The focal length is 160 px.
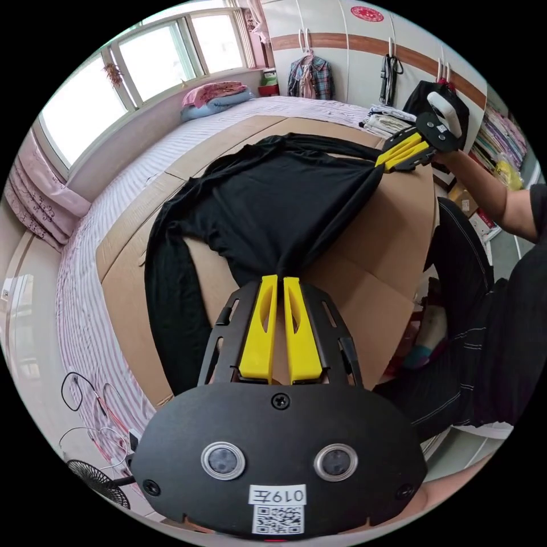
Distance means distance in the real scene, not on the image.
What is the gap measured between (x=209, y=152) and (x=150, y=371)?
98.1cm

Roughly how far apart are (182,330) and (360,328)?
394 mm

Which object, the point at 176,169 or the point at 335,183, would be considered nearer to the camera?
the point at 335,183

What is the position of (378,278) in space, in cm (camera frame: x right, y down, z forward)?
(23.2, 0.5, 32.0)

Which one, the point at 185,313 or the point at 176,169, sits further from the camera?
the point at 176,169

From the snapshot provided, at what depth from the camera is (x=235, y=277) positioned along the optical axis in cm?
35.4

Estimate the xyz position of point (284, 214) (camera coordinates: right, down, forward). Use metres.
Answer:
(0.022, -0.161, 0.397)

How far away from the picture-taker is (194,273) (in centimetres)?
37.7

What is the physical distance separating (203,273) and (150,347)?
0.841 feet

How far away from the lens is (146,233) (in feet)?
1.61

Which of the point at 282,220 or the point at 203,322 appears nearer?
the point at 203,322

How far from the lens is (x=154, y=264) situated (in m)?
0.41

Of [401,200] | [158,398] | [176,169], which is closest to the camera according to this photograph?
[158,398]

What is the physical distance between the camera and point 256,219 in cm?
39.8

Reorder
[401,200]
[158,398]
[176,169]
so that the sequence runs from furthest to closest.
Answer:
[176,169]
[401,200]
[158,398]

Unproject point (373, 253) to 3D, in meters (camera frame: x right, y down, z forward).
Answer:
(0.234, -0.055, 0.342)

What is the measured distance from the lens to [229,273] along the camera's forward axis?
14.60 inches

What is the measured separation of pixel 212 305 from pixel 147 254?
30.6 cm

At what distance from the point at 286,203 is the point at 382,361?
447 millimetres

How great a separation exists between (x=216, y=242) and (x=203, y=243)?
0.06 metres

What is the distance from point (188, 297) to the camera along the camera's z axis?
1.161 feet

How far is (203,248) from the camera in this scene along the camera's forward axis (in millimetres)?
414

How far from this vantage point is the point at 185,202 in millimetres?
458
